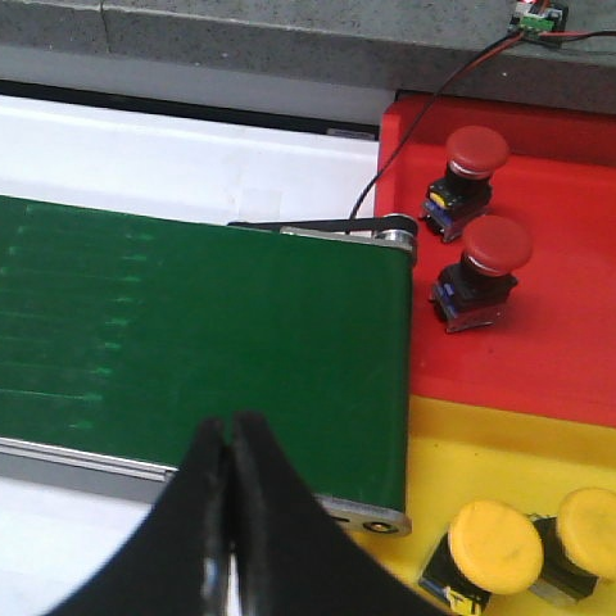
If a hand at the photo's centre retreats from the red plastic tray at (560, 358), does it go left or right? Left
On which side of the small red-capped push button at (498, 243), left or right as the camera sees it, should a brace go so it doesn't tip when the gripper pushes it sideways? Right
